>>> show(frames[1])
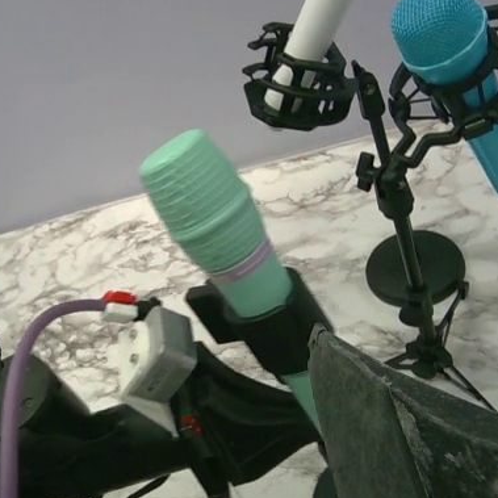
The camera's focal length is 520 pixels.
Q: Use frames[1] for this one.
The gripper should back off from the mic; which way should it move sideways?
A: left
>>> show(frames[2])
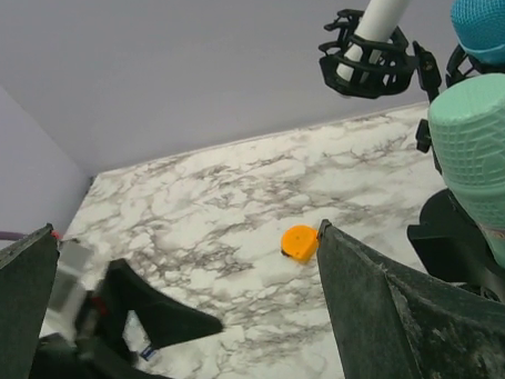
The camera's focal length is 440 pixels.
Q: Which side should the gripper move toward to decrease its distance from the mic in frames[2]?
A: right
